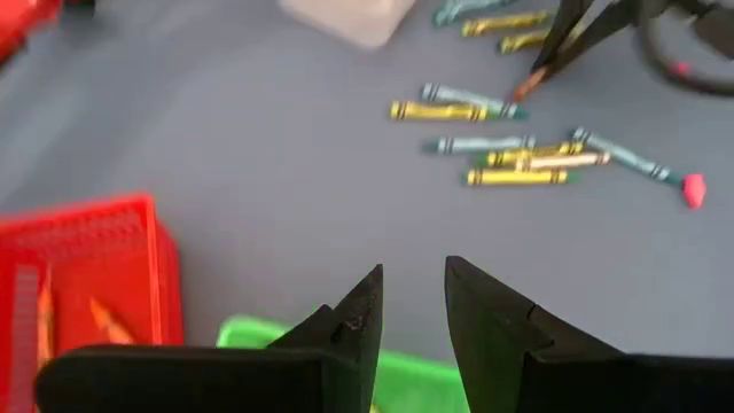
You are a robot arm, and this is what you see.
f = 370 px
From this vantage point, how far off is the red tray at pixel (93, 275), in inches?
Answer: 10.0in
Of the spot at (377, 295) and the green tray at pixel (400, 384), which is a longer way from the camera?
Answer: The green tray at pixel (400, 384)
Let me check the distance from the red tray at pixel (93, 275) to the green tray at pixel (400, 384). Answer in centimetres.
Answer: 22.3cm
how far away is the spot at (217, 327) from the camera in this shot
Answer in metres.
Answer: 0.250m
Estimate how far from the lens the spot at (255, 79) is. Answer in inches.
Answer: 12.2in
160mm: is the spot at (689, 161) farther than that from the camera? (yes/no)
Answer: Yes
